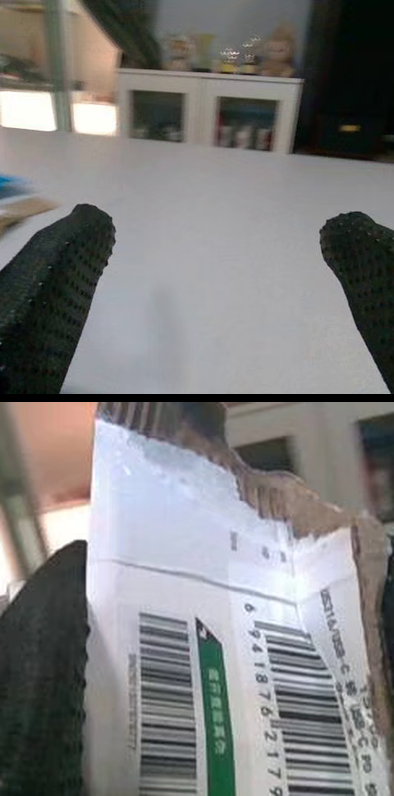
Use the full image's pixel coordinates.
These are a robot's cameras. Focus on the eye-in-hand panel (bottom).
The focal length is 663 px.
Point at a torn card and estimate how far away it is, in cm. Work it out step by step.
Location: (224, 704)
Edges: (92, 627), (378, 631)
Apparent size = √((378 - 92)² + (631 - 627)²) = 286 px
True size ≈ 4.0 cm
Distance = focal length · true size / apparent size = 663 · 4.0 / 286 = 9.3 cm
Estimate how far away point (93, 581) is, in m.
0.094
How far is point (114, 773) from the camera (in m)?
0.079
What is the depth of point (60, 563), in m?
0.099
